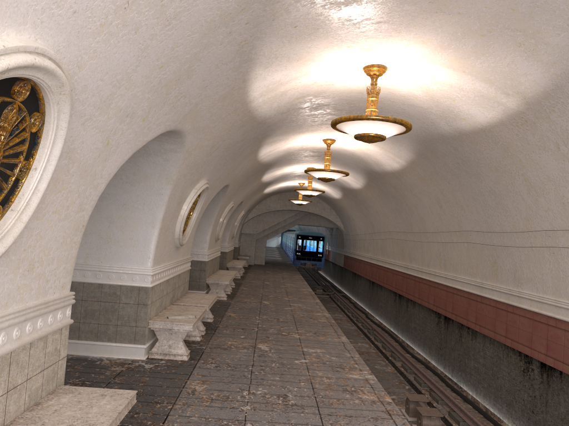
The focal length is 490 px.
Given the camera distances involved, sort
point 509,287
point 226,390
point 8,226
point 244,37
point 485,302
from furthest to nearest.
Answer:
1. point 485,302
2. point 509,287
3. point 226,390
4. point 244,37
5. point 8,226

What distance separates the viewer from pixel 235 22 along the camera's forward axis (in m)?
3.91

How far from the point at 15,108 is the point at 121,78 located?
100 centimetres

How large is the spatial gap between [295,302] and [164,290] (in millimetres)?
6319

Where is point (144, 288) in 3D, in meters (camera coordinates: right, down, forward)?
(-1.90, 1.03, 6.66)

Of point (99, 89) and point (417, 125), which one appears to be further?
point (417, 125)

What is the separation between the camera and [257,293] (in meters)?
14.7

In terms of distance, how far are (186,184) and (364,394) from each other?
3783 mm

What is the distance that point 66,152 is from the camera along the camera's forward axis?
3203 mm

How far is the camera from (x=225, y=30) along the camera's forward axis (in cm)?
395

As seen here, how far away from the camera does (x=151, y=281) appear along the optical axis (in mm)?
6690

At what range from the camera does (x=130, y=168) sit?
20.6 ft

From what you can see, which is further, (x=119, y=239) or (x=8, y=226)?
(x=119, y=239)

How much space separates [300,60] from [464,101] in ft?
7.77

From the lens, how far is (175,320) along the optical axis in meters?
6.90

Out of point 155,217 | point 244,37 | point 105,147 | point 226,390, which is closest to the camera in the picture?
point 105,147

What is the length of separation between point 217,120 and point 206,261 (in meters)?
7.08

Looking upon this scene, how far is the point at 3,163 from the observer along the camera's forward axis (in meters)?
2.85

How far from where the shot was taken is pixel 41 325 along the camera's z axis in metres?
3.47

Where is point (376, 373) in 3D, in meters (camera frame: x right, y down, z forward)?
(2.07, 3.62, 11.09)

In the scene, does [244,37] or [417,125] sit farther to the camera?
[417,125]

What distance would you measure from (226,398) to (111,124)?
325 cm

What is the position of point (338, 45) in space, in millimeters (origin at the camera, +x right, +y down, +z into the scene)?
(587, -1835, 5396)
